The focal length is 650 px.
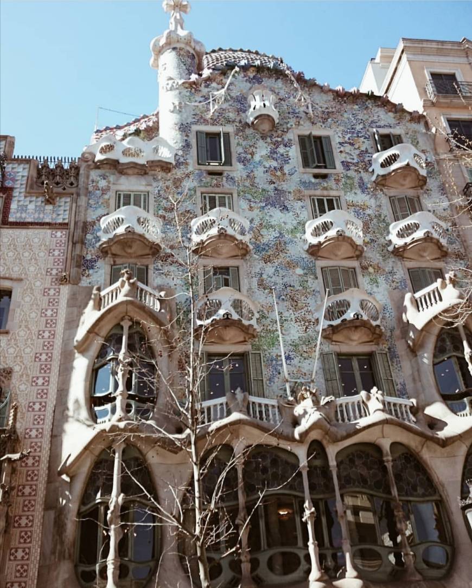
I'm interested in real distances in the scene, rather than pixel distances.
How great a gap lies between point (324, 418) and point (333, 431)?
381mm

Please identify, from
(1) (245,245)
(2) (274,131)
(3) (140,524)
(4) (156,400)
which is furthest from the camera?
(2) (274,131)

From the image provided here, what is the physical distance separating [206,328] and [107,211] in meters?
5.45

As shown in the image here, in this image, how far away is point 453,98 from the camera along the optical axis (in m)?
24.3

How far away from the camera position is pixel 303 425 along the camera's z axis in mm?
14727

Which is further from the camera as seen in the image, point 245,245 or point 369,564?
point 245,245

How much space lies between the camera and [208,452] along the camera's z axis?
14.8 meters

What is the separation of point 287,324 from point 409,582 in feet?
23.9

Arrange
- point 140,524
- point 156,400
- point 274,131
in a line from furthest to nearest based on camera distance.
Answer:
point 274,131 → point 156,400 → point 140,524

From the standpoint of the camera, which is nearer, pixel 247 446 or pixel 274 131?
pixel 247 446

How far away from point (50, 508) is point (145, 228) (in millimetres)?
8180

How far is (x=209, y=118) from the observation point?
22703 millimetres

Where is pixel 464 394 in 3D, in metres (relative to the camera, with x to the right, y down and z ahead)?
(5.83, 2.57, 16.61)

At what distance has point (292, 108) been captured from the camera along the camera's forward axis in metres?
23.5

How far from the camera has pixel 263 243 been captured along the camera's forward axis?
19.8 meters

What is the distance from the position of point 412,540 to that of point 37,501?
839 centimetres

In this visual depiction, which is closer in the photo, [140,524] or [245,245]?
[140,524]

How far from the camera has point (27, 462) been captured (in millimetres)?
15234

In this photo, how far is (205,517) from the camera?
13148mm

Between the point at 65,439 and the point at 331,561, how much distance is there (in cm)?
661

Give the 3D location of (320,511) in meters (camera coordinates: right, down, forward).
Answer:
(1.87, 4.79, 14.35)

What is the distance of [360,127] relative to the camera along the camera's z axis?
76.9ft

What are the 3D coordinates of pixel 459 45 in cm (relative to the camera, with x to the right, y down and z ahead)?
(887, -985, 2583)
